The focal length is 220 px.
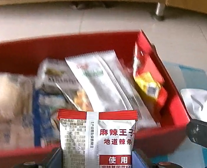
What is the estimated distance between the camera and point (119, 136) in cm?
15.4

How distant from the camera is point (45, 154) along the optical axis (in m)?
0.196

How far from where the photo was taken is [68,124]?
6.24 inches

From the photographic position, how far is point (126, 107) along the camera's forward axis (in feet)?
0.795

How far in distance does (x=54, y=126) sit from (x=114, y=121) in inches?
4.87

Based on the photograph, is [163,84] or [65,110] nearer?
[65,110]

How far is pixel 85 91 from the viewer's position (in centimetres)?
26.4

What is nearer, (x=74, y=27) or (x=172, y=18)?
(x=74, y=27)

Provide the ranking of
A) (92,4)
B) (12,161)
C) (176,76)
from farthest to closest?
(92,4) > (176,76) > (12,161)

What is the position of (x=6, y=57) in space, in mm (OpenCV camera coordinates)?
(-148, -44, 313)

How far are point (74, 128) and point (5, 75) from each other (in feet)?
0.506

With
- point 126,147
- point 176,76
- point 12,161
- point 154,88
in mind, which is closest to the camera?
point 126,147

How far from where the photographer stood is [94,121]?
160mm

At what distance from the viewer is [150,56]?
31.3cm

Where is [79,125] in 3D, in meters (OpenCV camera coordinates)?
(-0.017, 0.030, 0.158)

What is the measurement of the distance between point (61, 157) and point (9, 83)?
0.150 meters

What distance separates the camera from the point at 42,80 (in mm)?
304

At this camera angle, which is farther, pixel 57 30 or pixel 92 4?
pixel 92 4

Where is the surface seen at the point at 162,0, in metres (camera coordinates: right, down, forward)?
(0.262, -0.373, 0.908)

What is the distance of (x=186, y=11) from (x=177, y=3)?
11.51 inches

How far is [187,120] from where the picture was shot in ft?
0.762

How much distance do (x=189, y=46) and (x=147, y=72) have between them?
72.5cm

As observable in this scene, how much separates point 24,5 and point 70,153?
1.085 metres
